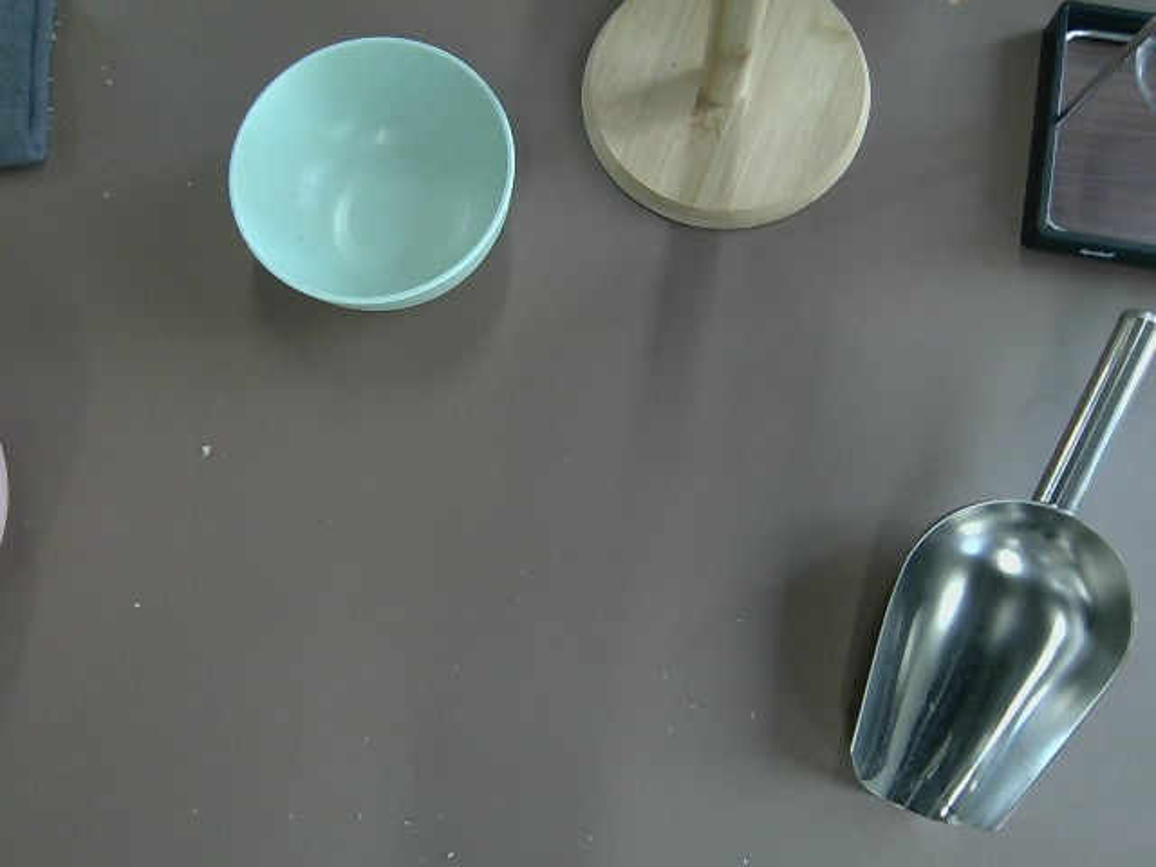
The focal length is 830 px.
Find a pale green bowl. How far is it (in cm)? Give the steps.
Pixel: (371, 167)
Endpoints: (230, 173), (513, 173)
Span in pixels = 513 - 230 = 283 px
Real span ≈ 13.3 cm
Depth = focal length · real span / span in pixels = 830 · 13.3 / 283 = 39.0 cm
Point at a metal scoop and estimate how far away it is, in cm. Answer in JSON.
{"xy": [1005, 633], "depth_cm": 36.8}
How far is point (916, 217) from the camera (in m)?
0.43
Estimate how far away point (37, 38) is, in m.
0.47
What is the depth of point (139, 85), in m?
0.47
